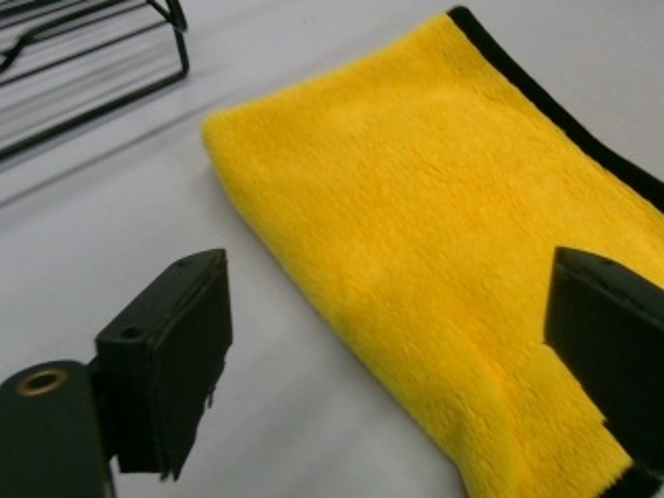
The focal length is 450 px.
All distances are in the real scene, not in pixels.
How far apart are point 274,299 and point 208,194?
0.059 meters

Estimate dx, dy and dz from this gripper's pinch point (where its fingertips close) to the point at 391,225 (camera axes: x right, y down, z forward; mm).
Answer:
(10, -16, 63)

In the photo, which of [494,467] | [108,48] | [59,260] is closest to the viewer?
[494,467]

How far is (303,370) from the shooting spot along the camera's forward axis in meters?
0.154

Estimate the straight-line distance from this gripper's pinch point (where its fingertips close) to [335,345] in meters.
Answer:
0.056

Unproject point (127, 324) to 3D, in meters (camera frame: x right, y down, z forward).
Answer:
(-0.032, 0.012, 0.070)

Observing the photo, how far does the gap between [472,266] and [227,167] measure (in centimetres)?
10.5

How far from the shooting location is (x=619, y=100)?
238mm

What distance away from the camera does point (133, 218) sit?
186 millimetres

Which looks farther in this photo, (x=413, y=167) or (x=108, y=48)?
(x=108, y=48)

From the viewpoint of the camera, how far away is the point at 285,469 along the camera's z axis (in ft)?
0.452

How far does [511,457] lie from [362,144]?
131 millimetres

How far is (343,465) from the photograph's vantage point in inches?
5.47

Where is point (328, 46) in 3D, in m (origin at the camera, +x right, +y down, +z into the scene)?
(-0.002, -0.115, 0.254)

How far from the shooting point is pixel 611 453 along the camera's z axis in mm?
129

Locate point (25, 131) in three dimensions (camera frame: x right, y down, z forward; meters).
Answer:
(-0.142, -0.054, 0.210)

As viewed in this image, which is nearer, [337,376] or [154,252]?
[337,376]

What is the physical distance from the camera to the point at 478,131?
0.203 metres

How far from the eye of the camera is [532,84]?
22.7 centimetres

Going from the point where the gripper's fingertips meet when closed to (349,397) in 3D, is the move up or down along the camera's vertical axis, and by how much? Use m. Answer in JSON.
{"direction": "down", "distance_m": 0.043}

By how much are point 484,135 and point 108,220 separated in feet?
0.546

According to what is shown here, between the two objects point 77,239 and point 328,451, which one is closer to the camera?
point 328,451

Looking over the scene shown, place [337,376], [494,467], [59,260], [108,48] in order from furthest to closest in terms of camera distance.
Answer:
[108,48] > [59,260] > [337,376] > [494,467]

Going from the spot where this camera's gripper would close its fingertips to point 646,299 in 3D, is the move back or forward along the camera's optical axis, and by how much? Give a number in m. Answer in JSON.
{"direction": "back", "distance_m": 0.038}

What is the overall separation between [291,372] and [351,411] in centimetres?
2.4

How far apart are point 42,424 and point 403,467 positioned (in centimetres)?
11.1

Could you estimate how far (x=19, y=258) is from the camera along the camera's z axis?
174 mm
